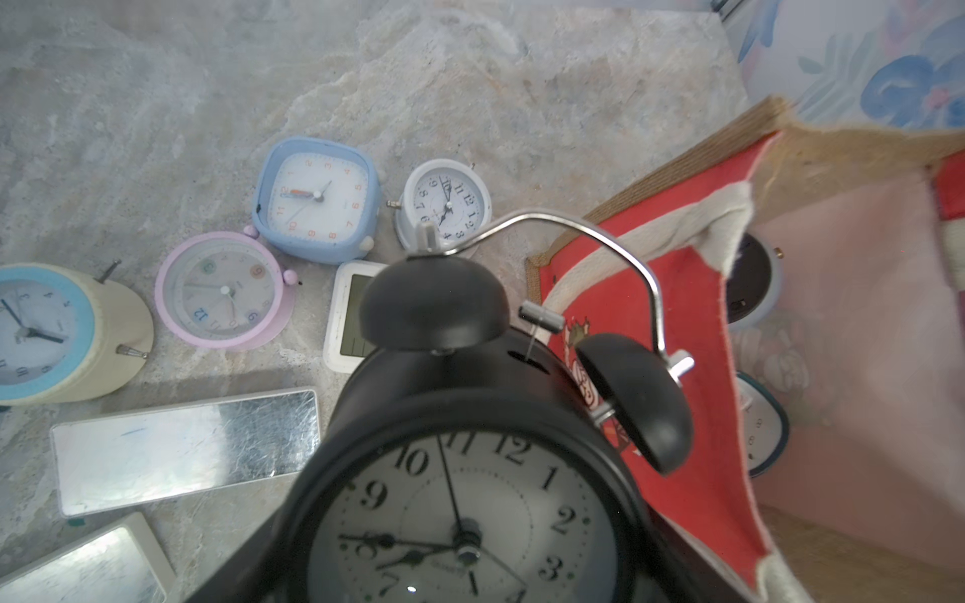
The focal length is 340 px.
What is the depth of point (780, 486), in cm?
28.7
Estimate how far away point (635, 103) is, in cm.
44.2
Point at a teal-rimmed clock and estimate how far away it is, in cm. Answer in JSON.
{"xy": [763, 422], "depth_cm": 28.3}
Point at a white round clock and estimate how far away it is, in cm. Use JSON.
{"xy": [447, 204], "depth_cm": 30.2}
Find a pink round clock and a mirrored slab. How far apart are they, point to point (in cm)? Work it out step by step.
Pink round clock: pixel (221, 290), depth ≈ 25.7 cm
Mirrored slab: pixel (182, 446), depth ≈ 23.9 cm
Offset across the image ≈ 10.5 cm
Depth offset = 25.7 - 23.9 = 1.8 cm
Straight-line distance = √(offset across the image² + depth offset²) = √(10.5² + 1.8²) = 10.7 cm
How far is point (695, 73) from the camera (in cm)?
48.2
